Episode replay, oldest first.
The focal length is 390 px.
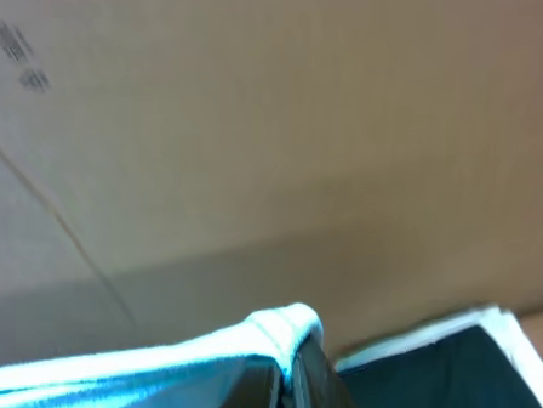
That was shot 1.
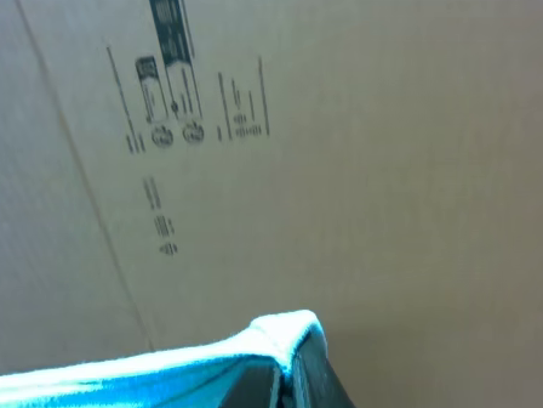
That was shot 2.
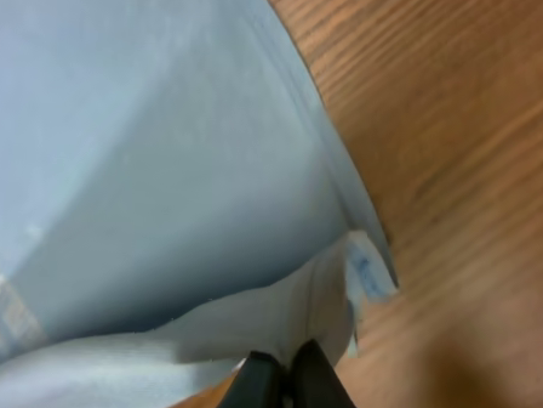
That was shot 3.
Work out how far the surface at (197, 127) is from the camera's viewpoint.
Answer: 22.8 cm
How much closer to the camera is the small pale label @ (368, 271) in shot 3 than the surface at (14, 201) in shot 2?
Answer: 9.3 cm
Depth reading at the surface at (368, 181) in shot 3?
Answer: 22.0 cm
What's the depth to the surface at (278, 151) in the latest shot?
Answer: 22.4 cm
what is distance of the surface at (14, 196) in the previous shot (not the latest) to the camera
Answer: 32.4 cm
